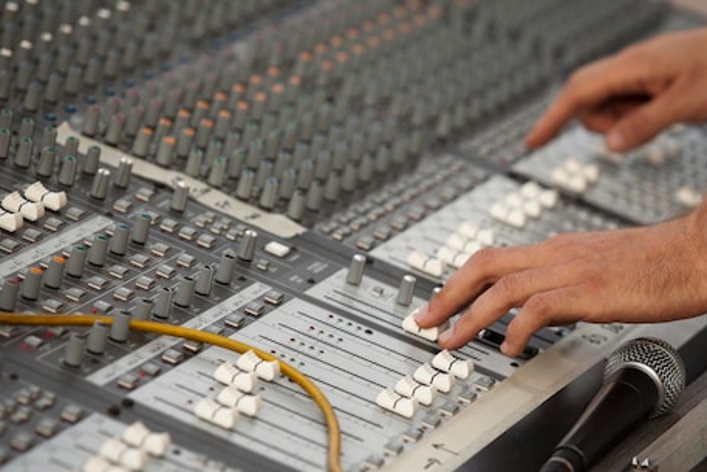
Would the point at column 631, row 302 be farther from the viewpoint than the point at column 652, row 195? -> nope
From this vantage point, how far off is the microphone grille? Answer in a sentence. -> It's roughly 1.47 metres from the lens.
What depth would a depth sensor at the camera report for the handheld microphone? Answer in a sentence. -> It's about 1.44 metres away.
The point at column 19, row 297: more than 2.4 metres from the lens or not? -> nope
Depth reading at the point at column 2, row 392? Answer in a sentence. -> Its depth is about 1.32 metres.
